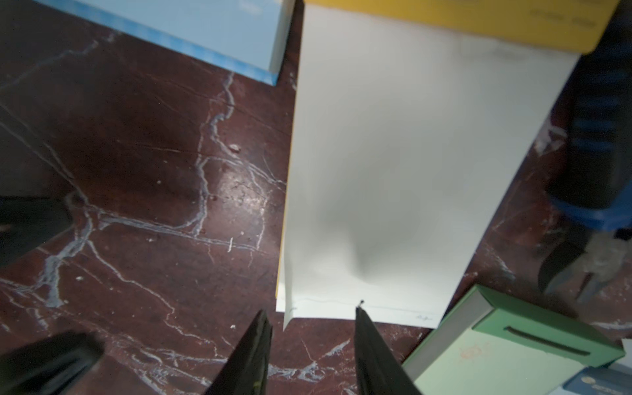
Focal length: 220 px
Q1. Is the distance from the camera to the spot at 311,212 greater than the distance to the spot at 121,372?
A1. No

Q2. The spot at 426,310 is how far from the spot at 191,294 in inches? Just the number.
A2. 5.3

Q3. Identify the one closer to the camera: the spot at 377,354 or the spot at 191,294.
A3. spot at 377,354

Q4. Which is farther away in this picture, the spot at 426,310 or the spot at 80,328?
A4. spot at 80,328

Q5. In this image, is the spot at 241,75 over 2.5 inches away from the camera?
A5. Yes

